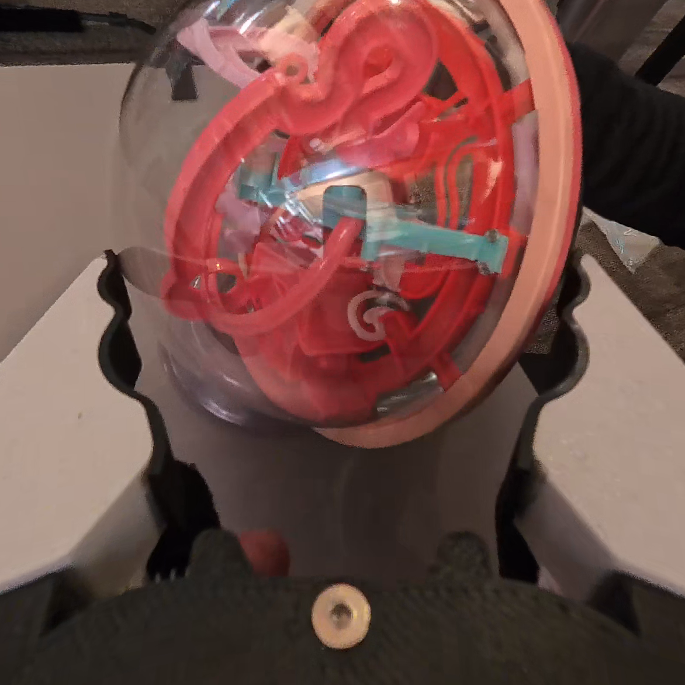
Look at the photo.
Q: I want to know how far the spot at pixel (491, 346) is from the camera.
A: 113 millimetres.
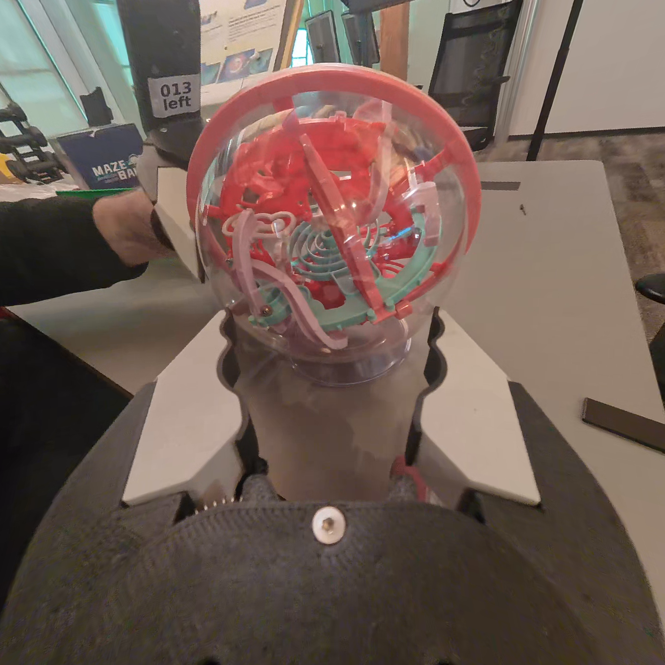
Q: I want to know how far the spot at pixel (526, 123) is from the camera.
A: 3456 millimetres.
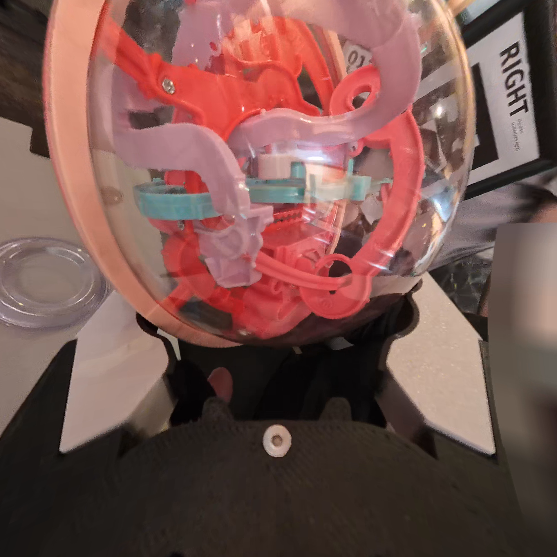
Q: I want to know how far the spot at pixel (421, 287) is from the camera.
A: 101 millimetres.
